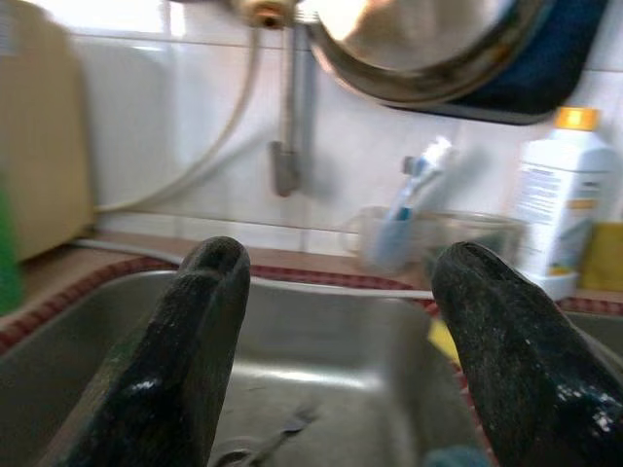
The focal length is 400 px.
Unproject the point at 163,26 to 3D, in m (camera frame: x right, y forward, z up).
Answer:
(-0.199, 0.505, 0.267)

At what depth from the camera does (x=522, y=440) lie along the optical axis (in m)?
0.065

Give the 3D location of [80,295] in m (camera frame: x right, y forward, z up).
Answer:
(-0.259, 0.426, -0.070)

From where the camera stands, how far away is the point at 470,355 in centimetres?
8.5

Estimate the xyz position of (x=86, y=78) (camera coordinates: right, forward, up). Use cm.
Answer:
(-31.3, 52.8, 20.9)

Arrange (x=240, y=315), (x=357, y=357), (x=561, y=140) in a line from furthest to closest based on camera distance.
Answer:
(x=357, y=357) → (x=561, y=140) → (x=240, y=315)

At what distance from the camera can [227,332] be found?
0.083 m

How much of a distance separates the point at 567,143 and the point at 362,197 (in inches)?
9.76

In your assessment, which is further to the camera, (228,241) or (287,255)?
(287,255)

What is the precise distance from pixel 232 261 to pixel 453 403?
0.324 m

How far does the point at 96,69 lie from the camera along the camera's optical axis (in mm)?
524

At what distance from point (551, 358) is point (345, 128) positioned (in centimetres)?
48.6

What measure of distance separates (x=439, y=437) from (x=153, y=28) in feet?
1.916

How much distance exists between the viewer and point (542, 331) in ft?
0.213

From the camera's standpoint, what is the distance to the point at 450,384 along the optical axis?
1.165 feet

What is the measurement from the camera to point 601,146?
425mm

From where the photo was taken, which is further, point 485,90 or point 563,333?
point 485,90

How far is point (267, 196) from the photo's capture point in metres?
0.558

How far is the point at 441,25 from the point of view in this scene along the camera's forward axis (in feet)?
1.329

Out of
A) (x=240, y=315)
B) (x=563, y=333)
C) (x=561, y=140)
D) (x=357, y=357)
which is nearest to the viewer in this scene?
(x=563, y=333)

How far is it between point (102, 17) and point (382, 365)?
22.88 inches

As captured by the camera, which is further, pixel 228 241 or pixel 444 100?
pixel 444 100

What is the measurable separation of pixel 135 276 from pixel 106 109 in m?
0.241
